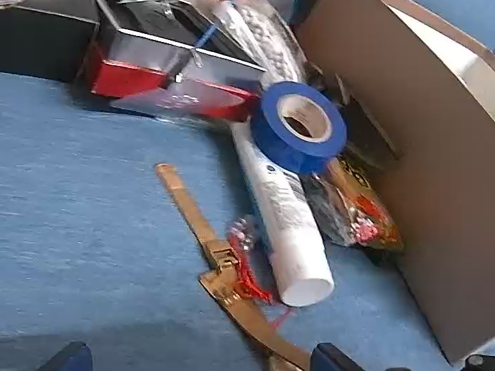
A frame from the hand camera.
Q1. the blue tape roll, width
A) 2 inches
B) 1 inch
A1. A

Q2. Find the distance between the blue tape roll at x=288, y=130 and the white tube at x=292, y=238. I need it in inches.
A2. 3 inches

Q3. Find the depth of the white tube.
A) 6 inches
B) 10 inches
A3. B

